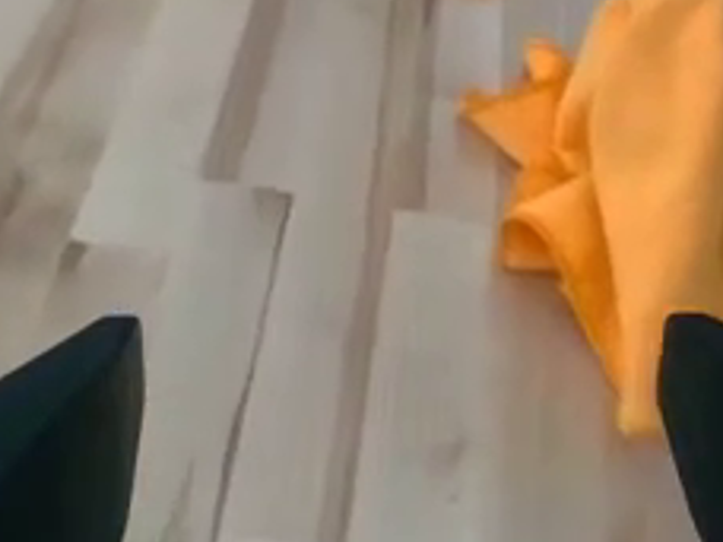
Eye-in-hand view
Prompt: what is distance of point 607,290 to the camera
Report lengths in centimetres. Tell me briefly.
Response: Seen from the camera, point 607,290 lies at a depth of 40.5cm.

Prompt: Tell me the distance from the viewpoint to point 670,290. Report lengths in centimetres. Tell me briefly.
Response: From where the picture was taken, point 670,290 is about 36.5cm away.

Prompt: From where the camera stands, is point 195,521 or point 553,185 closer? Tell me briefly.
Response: Of point 195,521 and point 553,185, nearest the camera position is point 195,521.

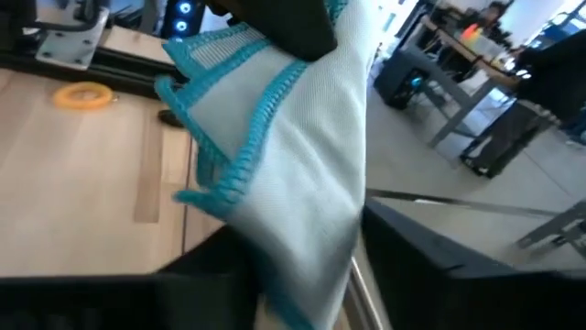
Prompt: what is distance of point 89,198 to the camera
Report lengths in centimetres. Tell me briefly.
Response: Seen from the camera, point 89,198 lies at a depth of 27.6cm.

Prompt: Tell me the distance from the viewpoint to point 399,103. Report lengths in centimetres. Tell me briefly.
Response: From where the picture was taken, point 399,103 is about 332.6cm away.

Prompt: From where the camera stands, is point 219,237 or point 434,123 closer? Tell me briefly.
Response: Of point 219,237 and point 434,123, nearest the camera position is point 219,237.

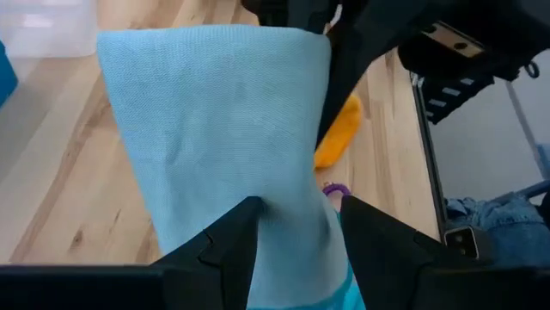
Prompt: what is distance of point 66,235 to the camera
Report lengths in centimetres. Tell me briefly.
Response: Seen from the camera, point 66,235 lies at a depth of 28.0cm.

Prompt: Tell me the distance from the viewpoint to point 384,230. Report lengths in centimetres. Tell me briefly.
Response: From where the picture was taken, point 384,230 is about 7.6cm away.

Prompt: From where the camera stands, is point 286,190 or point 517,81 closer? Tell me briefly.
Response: Of point 286,190 and point 517,81, nearest the camera position is point 286,190.

